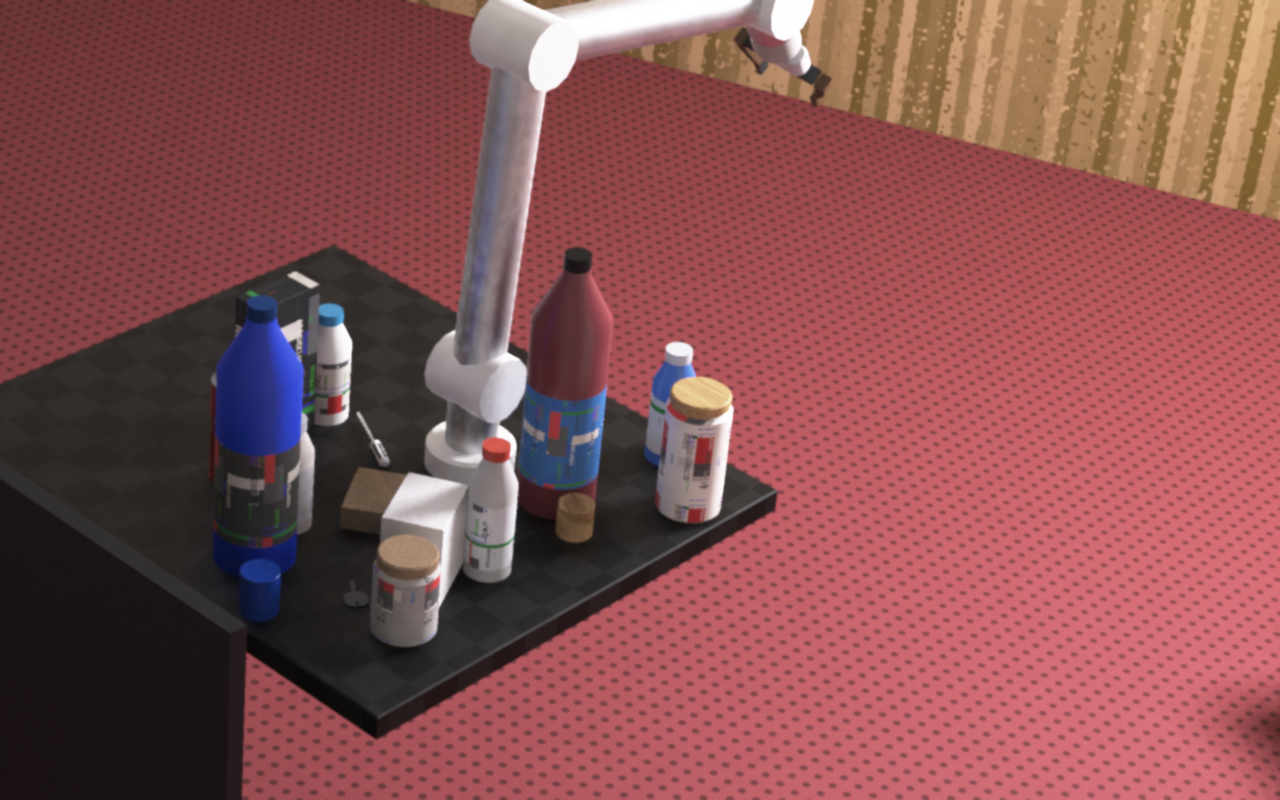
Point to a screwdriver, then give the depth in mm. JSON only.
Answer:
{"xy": [376, 446], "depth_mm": 3340}

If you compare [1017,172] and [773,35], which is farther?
[1017,172]

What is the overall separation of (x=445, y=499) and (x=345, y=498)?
0.526 feet

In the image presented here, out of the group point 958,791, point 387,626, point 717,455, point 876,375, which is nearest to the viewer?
point 387,626

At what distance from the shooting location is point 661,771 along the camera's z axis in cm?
417.1

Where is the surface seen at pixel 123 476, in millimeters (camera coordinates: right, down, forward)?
(-568, 84, 3265)

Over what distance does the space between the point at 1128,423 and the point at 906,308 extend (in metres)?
0.49

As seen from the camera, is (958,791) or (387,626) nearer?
(387,626)

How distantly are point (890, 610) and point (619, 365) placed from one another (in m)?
0.79

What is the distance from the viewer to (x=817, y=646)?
4.46 metres

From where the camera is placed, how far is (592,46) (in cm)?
313.6

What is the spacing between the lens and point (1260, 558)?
187.98 inches

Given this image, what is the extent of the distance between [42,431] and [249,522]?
368 millimetres

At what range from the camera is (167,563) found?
3134 mm

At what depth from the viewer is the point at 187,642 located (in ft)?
9.00

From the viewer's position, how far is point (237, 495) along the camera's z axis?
3072mm

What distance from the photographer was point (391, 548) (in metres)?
3.02

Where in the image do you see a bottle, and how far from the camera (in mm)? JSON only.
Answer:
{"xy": [491, 514], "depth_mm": 3113}

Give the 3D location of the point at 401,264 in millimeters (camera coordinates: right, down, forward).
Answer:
(-428, -243, 5327)
